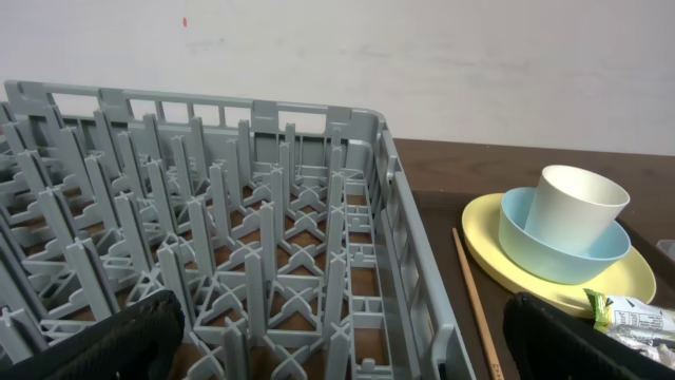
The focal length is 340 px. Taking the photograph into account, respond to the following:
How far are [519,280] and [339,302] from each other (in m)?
0.198

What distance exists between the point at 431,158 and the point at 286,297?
368 millimetres

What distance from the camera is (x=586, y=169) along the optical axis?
0.580 metres

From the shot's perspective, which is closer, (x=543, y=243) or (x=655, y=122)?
(x=543, y=243)

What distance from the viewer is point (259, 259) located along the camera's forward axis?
21.6cm

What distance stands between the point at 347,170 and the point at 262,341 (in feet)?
0.878

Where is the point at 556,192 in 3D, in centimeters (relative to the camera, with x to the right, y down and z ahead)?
(20.3, 0.2, 31.8)

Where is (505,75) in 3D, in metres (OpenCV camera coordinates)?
(0.279, -0.193, 0.573)

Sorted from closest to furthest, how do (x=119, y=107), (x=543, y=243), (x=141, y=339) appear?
(x=141, y=339) → (x=543, y=243) → (x=119, y=107)

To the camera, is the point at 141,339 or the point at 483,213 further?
the point at 483,213

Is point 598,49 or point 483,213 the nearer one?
point 483,213

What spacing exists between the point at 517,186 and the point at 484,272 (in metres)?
0.223

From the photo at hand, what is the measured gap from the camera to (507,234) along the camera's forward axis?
0.351 m

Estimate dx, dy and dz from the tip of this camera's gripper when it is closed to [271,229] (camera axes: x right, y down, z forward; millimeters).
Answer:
(-52, -3, 173)

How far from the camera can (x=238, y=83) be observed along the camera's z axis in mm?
569

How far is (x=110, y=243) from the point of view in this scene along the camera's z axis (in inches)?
12.61

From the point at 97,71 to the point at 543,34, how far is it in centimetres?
72.3

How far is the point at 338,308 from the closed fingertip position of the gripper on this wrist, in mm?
151

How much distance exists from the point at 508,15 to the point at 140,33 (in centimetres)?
57.2

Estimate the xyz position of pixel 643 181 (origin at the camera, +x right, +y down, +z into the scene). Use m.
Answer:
(0.500, -0.015, 0.557)

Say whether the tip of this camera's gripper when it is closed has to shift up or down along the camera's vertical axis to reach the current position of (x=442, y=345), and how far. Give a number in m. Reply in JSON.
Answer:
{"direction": "down", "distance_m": 0.045}

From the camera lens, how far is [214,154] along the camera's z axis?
1.463ft

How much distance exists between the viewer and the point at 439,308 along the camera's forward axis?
0.180 m

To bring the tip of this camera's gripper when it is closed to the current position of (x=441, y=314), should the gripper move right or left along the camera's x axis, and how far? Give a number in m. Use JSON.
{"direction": "right", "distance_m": 0.054}

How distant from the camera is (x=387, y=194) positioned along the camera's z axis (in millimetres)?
304

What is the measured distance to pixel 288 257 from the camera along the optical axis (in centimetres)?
33.1

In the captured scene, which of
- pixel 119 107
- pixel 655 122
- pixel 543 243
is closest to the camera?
pixel 543 243
